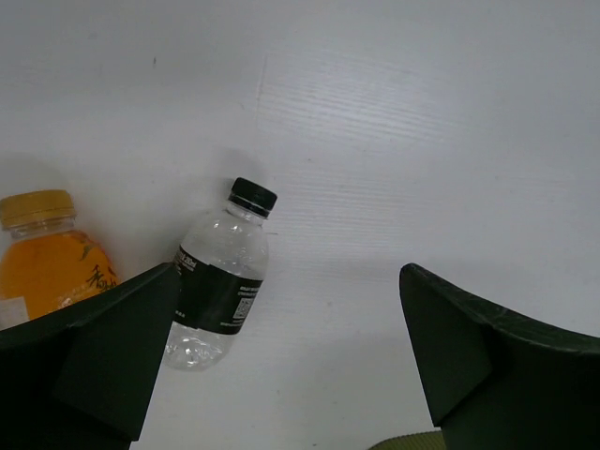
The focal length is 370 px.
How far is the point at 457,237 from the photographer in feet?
1.101

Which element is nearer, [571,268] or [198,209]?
[198,209]

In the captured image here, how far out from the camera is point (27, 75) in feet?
0.782

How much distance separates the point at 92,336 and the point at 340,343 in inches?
10.69

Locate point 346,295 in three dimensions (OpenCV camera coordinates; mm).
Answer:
(39, 58, 325)

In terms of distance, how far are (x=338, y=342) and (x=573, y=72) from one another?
32.0 centimetres

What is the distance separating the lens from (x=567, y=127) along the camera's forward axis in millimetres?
334

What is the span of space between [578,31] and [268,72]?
0.899 feet

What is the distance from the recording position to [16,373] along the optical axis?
0.216ft

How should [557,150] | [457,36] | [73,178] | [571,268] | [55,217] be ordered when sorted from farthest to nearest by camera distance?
[571,268]
[557,150]
[457,36]
[73,178]
[55,217]

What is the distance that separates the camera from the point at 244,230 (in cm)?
25.5

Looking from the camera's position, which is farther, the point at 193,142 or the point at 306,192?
the point at 306,192

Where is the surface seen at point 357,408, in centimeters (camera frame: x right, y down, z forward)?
(5.3, 17.4, 35.6)

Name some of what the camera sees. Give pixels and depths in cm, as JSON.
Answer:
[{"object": "orange bottle", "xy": [52, 262], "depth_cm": 22.1}, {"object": "black-labelled bottle", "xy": [217, 281], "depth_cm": 23.8}]

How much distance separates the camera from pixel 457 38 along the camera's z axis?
29.4cm

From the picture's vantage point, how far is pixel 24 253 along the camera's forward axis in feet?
0.721

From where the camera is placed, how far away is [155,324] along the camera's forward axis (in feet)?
0.415

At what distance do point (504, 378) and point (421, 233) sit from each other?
264 mm
